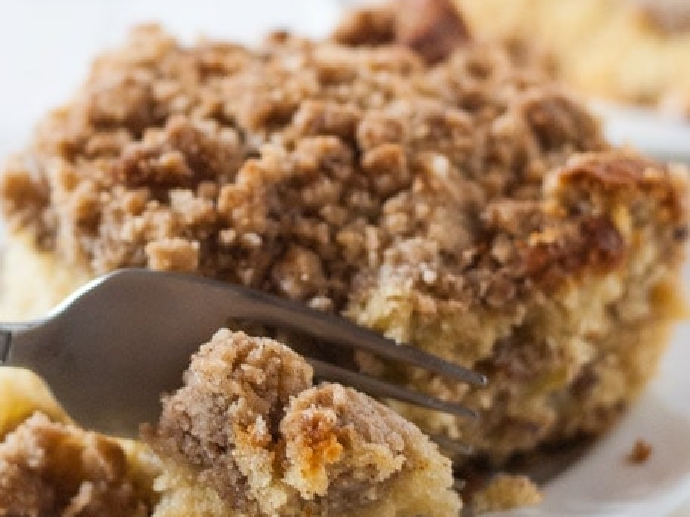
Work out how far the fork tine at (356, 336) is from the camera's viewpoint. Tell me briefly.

The fork tine at (356, 336) lies at roughly 14.3 inches from the camera.

